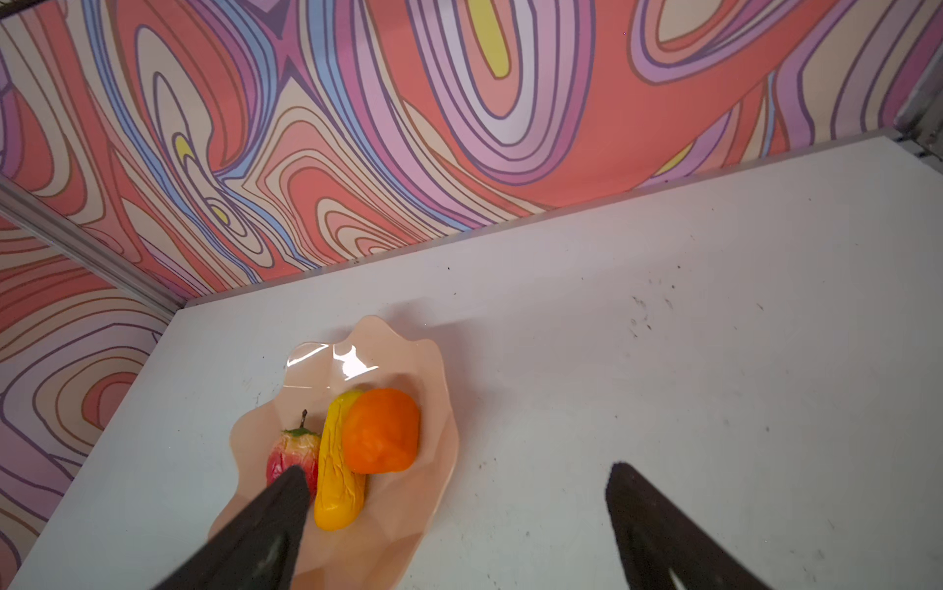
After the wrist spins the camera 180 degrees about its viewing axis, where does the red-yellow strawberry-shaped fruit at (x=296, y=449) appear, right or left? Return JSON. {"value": "right"}
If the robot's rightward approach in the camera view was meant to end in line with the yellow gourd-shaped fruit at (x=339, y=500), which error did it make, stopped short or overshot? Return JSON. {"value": "overshot"}
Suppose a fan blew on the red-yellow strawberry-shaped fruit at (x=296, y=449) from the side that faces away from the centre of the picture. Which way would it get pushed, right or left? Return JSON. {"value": "right"}
